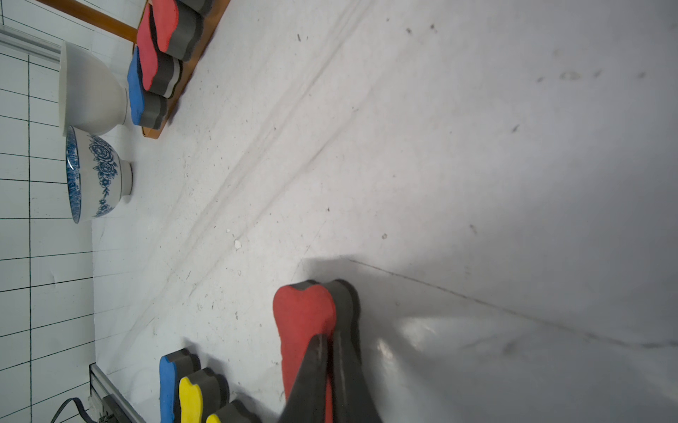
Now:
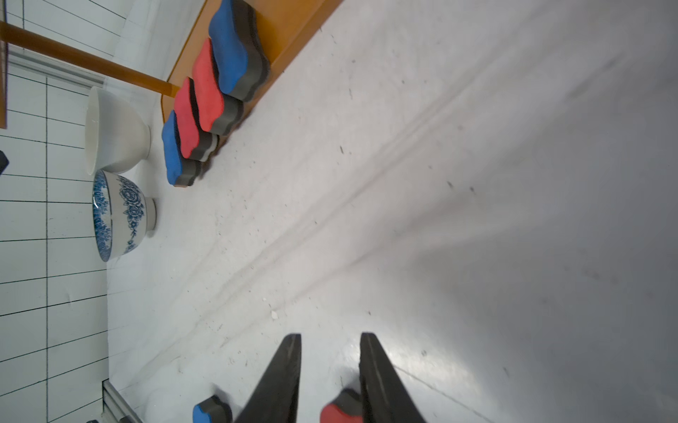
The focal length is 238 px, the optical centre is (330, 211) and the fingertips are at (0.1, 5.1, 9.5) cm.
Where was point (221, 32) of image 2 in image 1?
out of view
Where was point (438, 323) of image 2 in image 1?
[399, 197]
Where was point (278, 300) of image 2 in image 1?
[241, 226]
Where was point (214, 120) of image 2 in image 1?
[170, 35]
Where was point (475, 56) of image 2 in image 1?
out of view
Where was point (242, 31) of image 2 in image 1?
out of view
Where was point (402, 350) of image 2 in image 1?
[362, 240]
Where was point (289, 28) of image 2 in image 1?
out of view
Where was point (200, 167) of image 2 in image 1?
[165, 105]
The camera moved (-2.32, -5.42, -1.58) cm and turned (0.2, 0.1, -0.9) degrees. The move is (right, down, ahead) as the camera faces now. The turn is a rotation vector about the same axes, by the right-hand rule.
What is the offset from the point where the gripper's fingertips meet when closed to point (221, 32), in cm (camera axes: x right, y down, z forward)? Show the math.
Match in image 1: out of view, so can't triangulate
Depth by eye ≈ 18.2 cm
Right of the camera ≈ -8.3 cm
Down from the camera ≈ -12.8 cm
From the fingertips = (right, down, depth) - fingertips = (-8.3, -12.8, 18.2) - (0.1, 5.1, 9.5) = (-8.4, -17.9, 8.7) cm
Between the fingers? no
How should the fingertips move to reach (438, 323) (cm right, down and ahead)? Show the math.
Match in image 1: (399, 197)
Lens distortion: small
Corrected for the turn = (399, 197) rotated by (-0.2, -0.1, 0.9) degrees = (399, 199)
Shift in y = 199 - 323 = -124 px
Pixels from centre = 199 - 211 = -12 px
Depth = (focal length × move down - pixels from centre × move ahead) / shift = (238 × (-5.42) - (-12) × (-1.58)) / (-124) = (-1289.96 - 18.96) / (-124) = -1308.92 / (-124) = 10.6 cm
Right of the camera ≈ 4.8 cm
Down from the camera ≈ 4.6 cm
From the fingertips = (right, down, depth) - fingertips = (4.8, 4.6, 10.6) - (0.1, 5.1, 9.5) = (4.7, -0.5, 1.1) cm
Between the fingers? maybe
